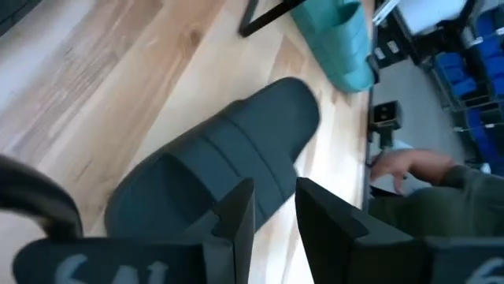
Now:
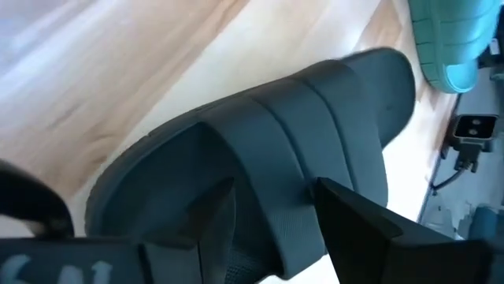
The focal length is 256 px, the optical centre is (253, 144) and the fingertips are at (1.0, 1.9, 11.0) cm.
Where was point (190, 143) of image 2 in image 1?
[161, 169]
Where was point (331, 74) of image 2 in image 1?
[240, 109]
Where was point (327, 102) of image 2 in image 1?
[242, 129]
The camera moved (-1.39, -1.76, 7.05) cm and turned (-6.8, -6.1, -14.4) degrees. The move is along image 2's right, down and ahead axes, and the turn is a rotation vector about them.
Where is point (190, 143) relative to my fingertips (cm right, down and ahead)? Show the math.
Same point in image 1: (161, 169)
Lens distortion: small
Without the rotation = (161, 169) rotated by (6.8, 6.1, 14.4) degrees = (191, 119)
Parallax in y = 119 − 143 = -24 px
Pixels from centre = 119 − 144 = -25 px
Depth = (focal length × move down − pixels from centre × move ahead) / parallax = (256 × (-1.76) − (-25) × 7.05) / (-24) = (-450.56 − (-176.25)) / (-24) = -274.31 / (-24) = 11.4 cm
Right of the camera = (x − centre x) × depth / focal length = (190 − 253) × 11.4 / 256 = -2.8 cm
Down from the camera = (y − centre y) × depth / focal length = (143 − 144) × 11.4 / 256 = 0.0 cm
Offset = (right, down, depth) − fingertips = (-2.8, 0.0, 11.4) − (1.0, 1.9, 11.0) = (-3.8, -1.9, 0.4) cm
Would the fingertips close on that exact spot? maybe
